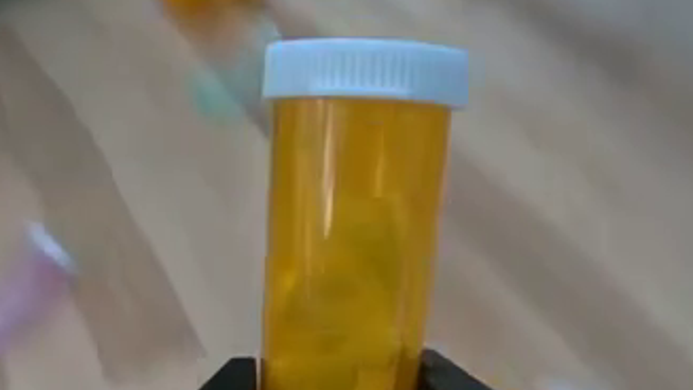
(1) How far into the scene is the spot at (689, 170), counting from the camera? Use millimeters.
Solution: 354 millimeters from the camera.
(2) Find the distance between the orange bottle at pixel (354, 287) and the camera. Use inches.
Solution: Around 3.5 inches.
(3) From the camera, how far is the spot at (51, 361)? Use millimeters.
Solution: Approximately 306 millimeters.
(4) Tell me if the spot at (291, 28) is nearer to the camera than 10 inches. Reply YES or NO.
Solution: NO
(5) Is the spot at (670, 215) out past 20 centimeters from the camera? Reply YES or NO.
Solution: YES
